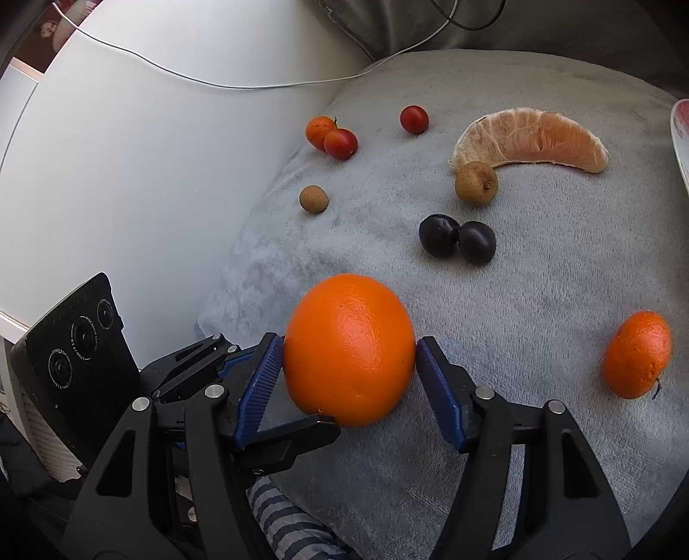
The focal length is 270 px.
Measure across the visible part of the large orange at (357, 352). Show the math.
Actual size ≈ 6.0 cm
Endpoints: (287, 327), (413, 372)
Size in the image = √((413 − 287)² + (372 − 327)²) = 134 px
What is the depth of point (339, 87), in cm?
32.5
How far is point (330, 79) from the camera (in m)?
0.300
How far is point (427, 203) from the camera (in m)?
0.170
